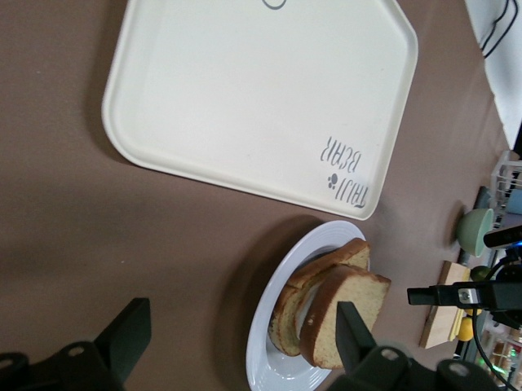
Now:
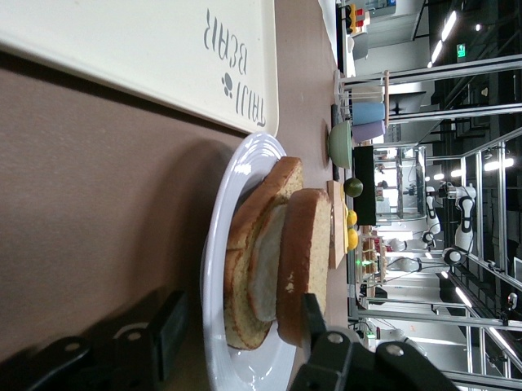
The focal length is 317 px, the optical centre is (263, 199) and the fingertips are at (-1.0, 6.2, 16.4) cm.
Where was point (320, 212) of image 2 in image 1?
[353, 284]
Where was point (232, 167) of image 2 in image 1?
[307, 237]
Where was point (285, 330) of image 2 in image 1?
[303, 348]
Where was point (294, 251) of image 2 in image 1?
[322, 303]
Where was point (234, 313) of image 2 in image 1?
[280, 324]
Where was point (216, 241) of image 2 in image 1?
[278, 276]
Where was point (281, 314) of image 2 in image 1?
[302, 336]
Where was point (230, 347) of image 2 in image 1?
[272, 345]
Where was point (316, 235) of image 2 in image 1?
[341, 298]
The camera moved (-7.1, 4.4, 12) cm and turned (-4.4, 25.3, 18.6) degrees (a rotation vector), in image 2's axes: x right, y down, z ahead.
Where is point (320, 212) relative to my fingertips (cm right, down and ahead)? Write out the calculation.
In image 1: (353, 284)
Lens distortion: small
With the camera's turn undone = (353, 284) rotated by (4.4, -25.3, -18.6) degrees = (230, 247)
Parallax in x = 230 − 320 = -90 px
Pixels from centre = 230 − 263 = -33 px
Depth = (focal length × move right − pixels from centre × move ahead) ÷ parallax = (317 × (-7.1) − (-33) × 12) ÷ (-90) = (-2250.7 − (-396)) ÷ (-90) = -1854.7 ÷ (-90) = 20.6 cm
Right of the camera = (x − centre x) × depth ÷ focal length = (320 − 263) × 20.6 ÷ 317 = 3.7 cm
Down from the camera = (y − centre y) × depth ÷ focal length = (212 − 199) × 20.6 ÷ 317 = 0.8 cm
Offset = (right, down, depth) − fingertips = (3.7, 0.8, 20.6) − (-1.0, 6.2, 16.4) = (4.7, -5.4, 4.2) cm
Between the fingers? no
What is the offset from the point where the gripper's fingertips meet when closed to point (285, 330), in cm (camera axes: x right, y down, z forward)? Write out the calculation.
In image 1: (303, 348)
Lens distortion: small
With the camera's turn undone = (303, 348) rotated by (4.4, -25.3, -18.6) degrees = (205, 323)
Parallax in x = 205 − 285 = -80 px
Pixels from centre = 205 − 263 = -58 px
Depth = (focal length × move right − pixels from centre × move ahead) ÷ parallax = (317 × (-7.1) − (-58) × 12) ÷ (-80) = (-2250.7 − (-696)) ÷ (-80) = -1554.7 ÷ (-80) = 19.4 cm
Right of the camera = (x − centre x) × depth ÷ focal length = (285 − 263) × 19.4 ÷ 317 = 1.3 cm
Down from the camera = (y − centre y) × depth ÷ focal length = (330 − 199) × 19.4 ÷ 317 = 8.0 cm
Offset = (right, down, depth) − fingertips = (1.3, 8.0, 19.4) − (-1.0, 6.2, 16.4) = (2.3, 1.8, 3.0) cm
Between the fingers? no
